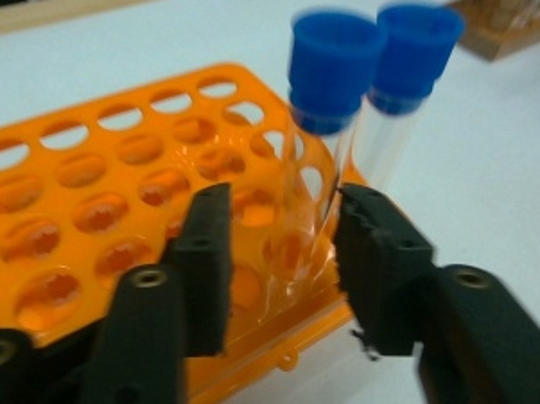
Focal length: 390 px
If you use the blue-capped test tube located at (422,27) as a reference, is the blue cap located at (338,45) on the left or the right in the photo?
left
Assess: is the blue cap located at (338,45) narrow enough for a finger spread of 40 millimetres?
Yep.
